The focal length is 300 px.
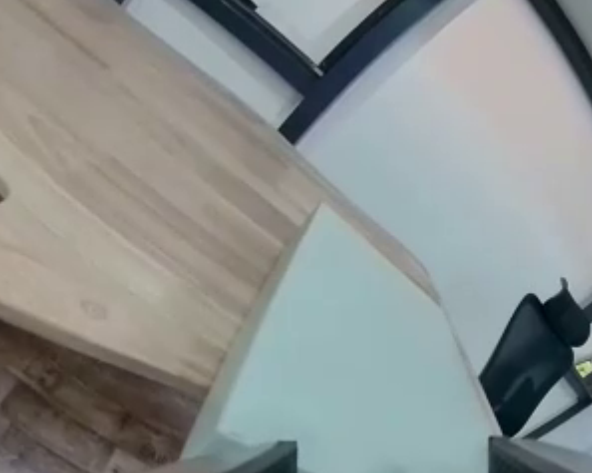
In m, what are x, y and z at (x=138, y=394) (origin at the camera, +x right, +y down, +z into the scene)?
(-0.508, 0.449, 0.849)

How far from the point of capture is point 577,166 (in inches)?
37.47

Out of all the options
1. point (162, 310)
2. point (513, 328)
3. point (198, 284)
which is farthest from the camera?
point (513, 328)

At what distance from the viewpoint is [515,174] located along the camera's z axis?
1.04m

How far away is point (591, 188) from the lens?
958mm

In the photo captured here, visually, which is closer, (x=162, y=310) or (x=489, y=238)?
(x=162, y=310)

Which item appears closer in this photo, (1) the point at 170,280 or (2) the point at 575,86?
(1) the point at 170,280

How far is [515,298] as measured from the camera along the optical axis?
1206 mm

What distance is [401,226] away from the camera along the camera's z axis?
3.989 feet

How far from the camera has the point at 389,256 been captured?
67.8 centimetres

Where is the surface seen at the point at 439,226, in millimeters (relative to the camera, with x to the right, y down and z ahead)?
(595, -59, 1182)

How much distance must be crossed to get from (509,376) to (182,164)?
3.838 feet

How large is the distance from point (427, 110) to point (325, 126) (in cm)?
38.5

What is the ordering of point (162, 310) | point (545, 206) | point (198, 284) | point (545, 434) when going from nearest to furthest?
point (162, 310) → point (198, 284) → point (545, 206) → point (545, 434)

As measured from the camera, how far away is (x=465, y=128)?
103.7 centimetres

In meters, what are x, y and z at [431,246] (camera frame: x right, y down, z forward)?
(0.577, 0.029, 1.217)

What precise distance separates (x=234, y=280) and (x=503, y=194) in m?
1.24

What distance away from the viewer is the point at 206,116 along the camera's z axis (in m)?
0.54

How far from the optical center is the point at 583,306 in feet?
3.66

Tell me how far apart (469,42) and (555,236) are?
92.9 centimetres

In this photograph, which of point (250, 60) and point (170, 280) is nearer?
point (170, 280)

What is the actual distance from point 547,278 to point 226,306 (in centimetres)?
156.6

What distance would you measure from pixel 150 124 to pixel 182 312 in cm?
27.6
